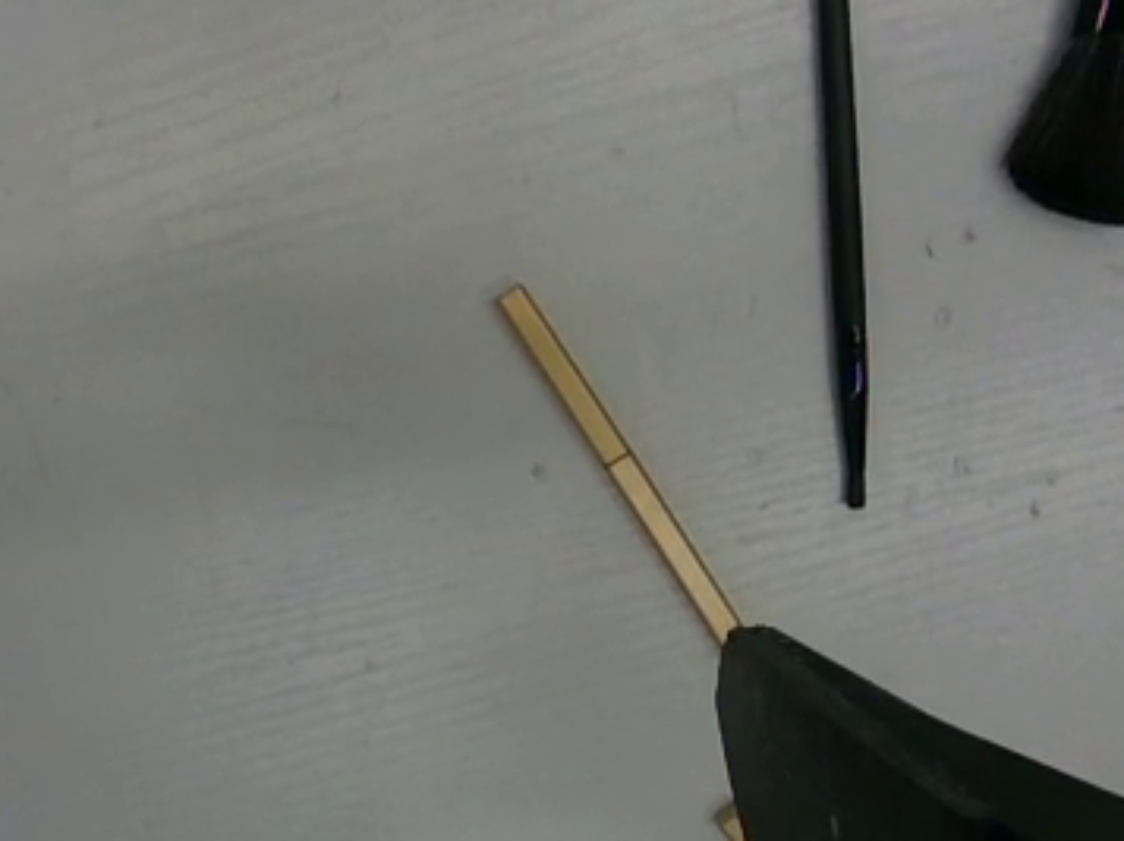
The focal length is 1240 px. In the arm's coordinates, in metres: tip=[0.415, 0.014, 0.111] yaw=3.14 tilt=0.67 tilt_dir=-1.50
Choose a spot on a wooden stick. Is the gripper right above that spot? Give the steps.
Wooden stick: pixel (615, 464)
Spot straight below the gripper: (394, 482)
Error right in the image ≈ 0.045 m
Error up in the image ≈ 0.004 m
Image right, in the arm's axes = (cos(yaw), sin(yaw)) = (cos(3.14), sin(3.14)) = (-1.000, 0.002)
Image up, in the arm's axes = (-sin(yaw), cos(yaw)) = (-0.002, -1.000)
Move = error right × image right + error up × image up = 0.045 × (-1.000, 0.002) + 0.004 × (-0.002, -1.000) = (-0.045, -0.004) m
Goal = tip + move = (0.415, 0.014) + (-0.045, -0.004) = (0.370, 0.010) m
Distance to move = √((-0.045)² + (-0.004)²) = 0.045 m
Lined up (within 0.02 m)? 0.045 ≥ 0.02, so no
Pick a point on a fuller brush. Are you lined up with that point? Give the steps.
Fuller brush: pixel (1103, 108)
Spot straight below the gripper: (394, 482)
Error right in the image ≈ 0.129 m
Error up in the image ≈ 0.071 m
Image right, in the arm's axes = (cos(yaw), sin(yaw)) = (cos(3.14), sin(3.14)) = (-1.000, 0.002)
Image up, in the arm's axes = (-sin(yaw), cos(yaw)) = (-0.002, -1.000)
Move = error right × image right + error up × image up = 0.129 × (-1.000, 0.002) + 0.071 × (-0.002, -1.000) = (-0.129, -0.071) m
Goal = tip + move = (0.415, 0.014) + (-0.129, -0.071) = (0.286, -0.057) m
Distance to move = √((-0.129)² + (-0.071)²) = 0.147 m
Lined up (within 0.02 m)? 0.147 ≥ 0.02, so no
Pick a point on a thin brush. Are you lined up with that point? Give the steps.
Thin brush: pixel (839, 124)
Spot straight below the gripper: (394, 482)
Error right in the image ≈ 0.084 m
Error up in the image ≈ 0.069 m
Image right, in the arm's axes = (cos(yaw), sin(yaw)) = (cos(3.14), sin(3.14)) = (-1.000, 0.002)
Image up, in the arm's axes = (-sin(yaw), cos(yaw)) = (-0.002, -1.000)
Move = error right × image right + error up × image up = 0.084 × (-1.000, 0.002) + 0.069 × (-0.002, -1.000) = (-0.084, -0.069) m
Goal = tip + move = (0.415, 0.014) + (-0.084, -0.069) = (0.331, -0.055) m
Distance to move = √((-0.084)² + (-0.069)²) = 0.109 m
Lined up (within 0.02 m)? 0.109 ≥ 0.02, so no
